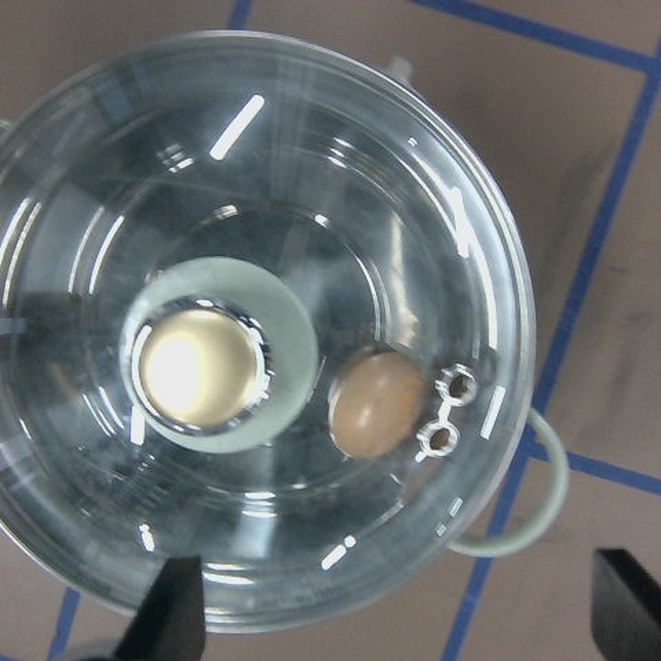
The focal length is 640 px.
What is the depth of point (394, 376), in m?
0.319
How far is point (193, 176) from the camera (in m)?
0.328
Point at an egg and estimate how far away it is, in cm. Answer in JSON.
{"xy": [376, 400], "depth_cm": 31.7}
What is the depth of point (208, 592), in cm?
27.1
